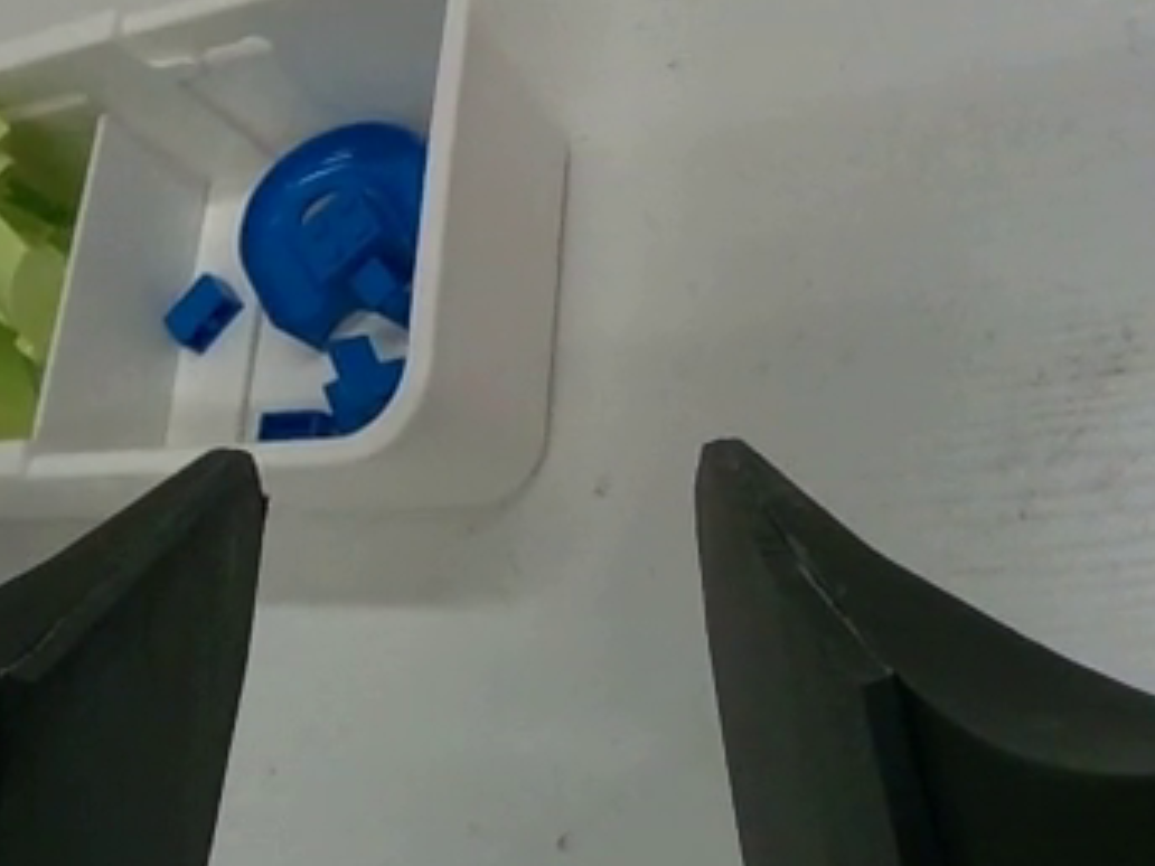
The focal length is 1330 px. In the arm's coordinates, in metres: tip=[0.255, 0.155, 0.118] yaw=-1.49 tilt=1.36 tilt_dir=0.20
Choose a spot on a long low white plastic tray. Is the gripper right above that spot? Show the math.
Long low white plastic tray: pixel (193, 92)
Where the gripper would land: (782, 634)
Gap right in the image ≈ -0.108 m
Gap up in the image ≈ 0.121 m
Image right, in the arm's axes = (cos(yaw), sin(yaw)) = (cos(-1.49), sin(-1.49)) = (0.081, -0.997)
Image up, in the arm's axes = (-sin(yaw), cos(yaw)) = (0.997, 0.081)
Move = gap right · image right + gap up · image up = -0.108 · (0.081, -0.997) + 0.121 · (0.997, 0.081) = (0.112, 0.117) m
New position = tip + move = (0.255, 0.155) + (0.112, 0.117) = (0.367, 0.272) m
Length of the move = √(0.112² + 0.117²) = 0.162 m
Lined up (within 0.02 m)? 0.162 ≥ 0.02, so no
